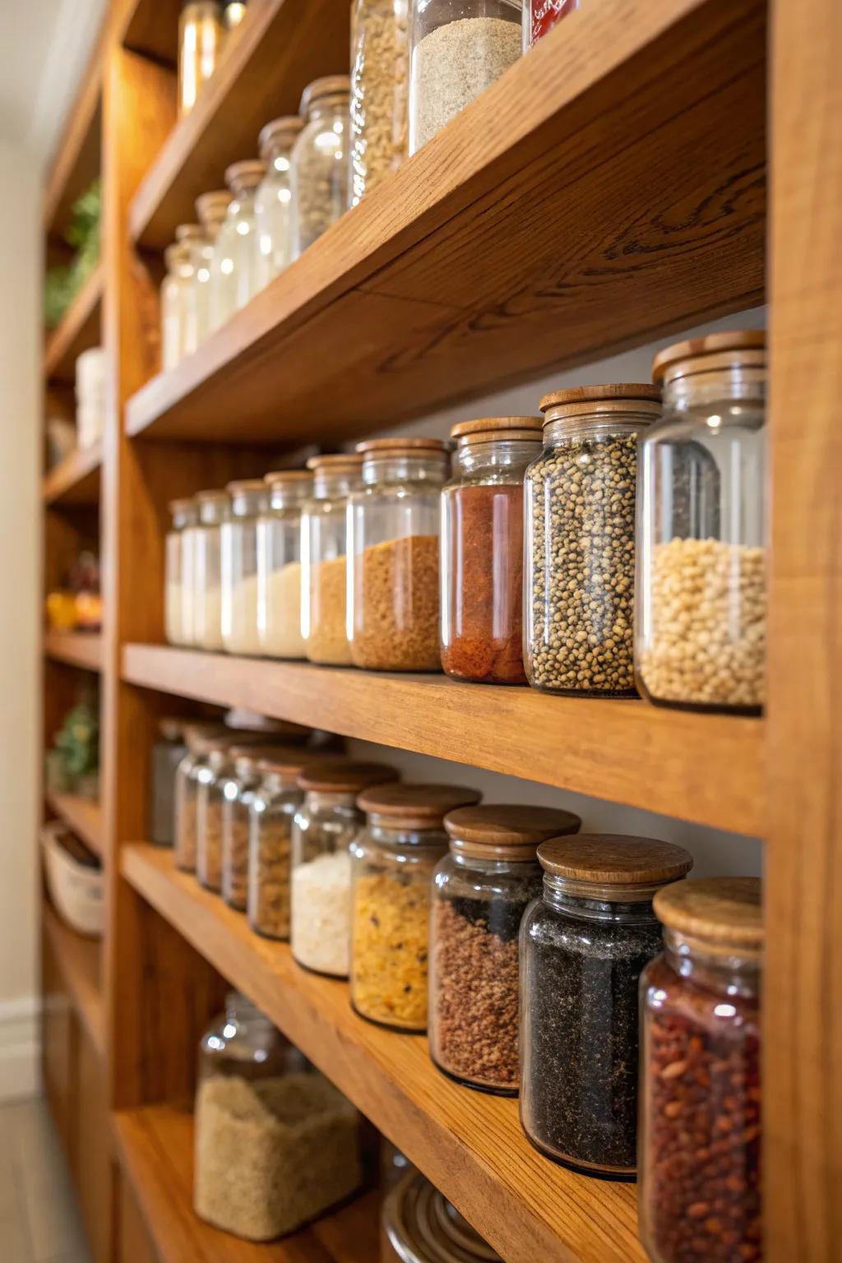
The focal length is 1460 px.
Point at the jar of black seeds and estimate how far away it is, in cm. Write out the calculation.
Location: (589, 996)
Edge pixels: (573, 1168), (603, 834)
Size in pixels = sqrt((603 - 573)**2 + (1168 - 834)**2) = 335 px
True size ~ 16.9 cm
Depth = focal length * true size / size in pixels = 1460 * 16.9 / 335 = 73.7 cm
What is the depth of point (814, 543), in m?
0.535
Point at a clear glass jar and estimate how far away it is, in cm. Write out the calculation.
Location: (705, 530)
Edge pixels: (697, 709), (712, 334)
Size in pixels = sqrt((712 - 697)**2 + (709 - 334)**2) = 375 px
True size ~ 16.1 cm
Depth = focal length * true size / size in pixels = 1460 * 16.1 / 375 = 62.7 cm
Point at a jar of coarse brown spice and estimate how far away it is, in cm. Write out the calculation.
Location: (485, 940)
Edge pixels: (464, 1081), (500, 806)
Size in pixels = sqrt((500 - 464)**2 + (1081 - 806)**2) = 277 px
True size ~ 16.0 cm
Depth = focal length * true size / size in pixels = 1460 * 16.0 / 277 = 84.3 cm
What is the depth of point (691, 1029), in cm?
62.1
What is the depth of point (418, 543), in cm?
91.0
